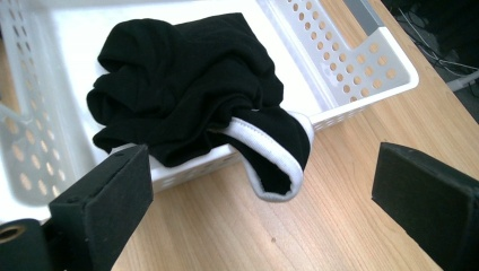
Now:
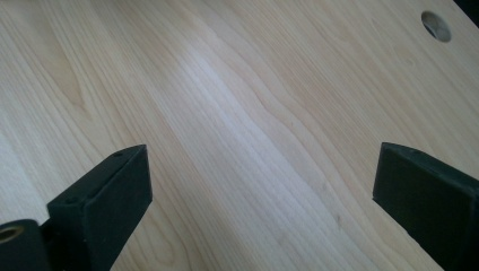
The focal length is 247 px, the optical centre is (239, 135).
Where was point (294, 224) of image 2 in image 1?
out of view
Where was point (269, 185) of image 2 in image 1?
out of view
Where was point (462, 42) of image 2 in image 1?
out of view
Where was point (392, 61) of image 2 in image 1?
hidden
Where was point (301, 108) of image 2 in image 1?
out of view
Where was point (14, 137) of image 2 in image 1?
out of view
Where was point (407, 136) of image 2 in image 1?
out of view
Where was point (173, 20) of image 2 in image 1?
[231, 221]
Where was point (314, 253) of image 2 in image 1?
out of view
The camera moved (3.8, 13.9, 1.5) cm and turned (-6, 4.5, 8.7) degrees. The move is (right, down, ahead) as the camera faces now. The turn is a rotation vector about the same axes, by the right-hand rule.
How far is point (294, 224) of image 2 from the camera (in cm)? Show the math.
In image 1: out of view, so can't triangulate
Depth by eye ≈ 16.6 cm
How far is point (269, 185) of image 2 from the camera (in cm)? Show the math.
In image 1: out of view, so can't triangulate
Depth by eye ≈ 17.0 cm
